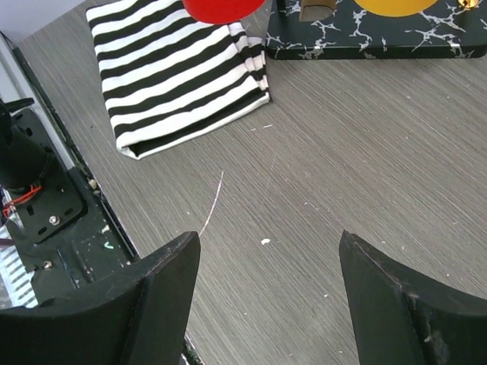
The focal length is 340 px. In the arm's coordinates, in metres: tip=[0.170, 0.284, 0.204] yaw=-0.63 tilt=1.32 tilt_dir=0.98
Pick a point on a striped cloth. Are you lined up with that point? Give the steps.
Striped cloth: pixel (180, 76)
Spot straight below the gripper: (302, 303)
Gap right in the image ≈ -0.146 m
Gap up in the image ≈ 0.283 m
Image right, in the arm's axes = (cos(yaw), sin(yaw)) = (cos(-0.63), sin(-0.63)) = (0.808, -0.589)
Image up, in the arm's axes = (-sin(yaw), cos(yaw)) = (0.589, 0.808)
Move = gap right * image right + gap up * image up = -0.146 * (0.808, -0.589) + 0.283 * (0.589, 0.808) = (0.049, 0.315) m
Goal = tip + move = (0.170, 0.284) + (0.049, 0.315) = (0.219, 0.599) m
Distance to move = sqrt(0.049^2 + 0.315^2) = 0.319 m
Lined up (within 0.02 m)? 0.319 >= 0.02, so no
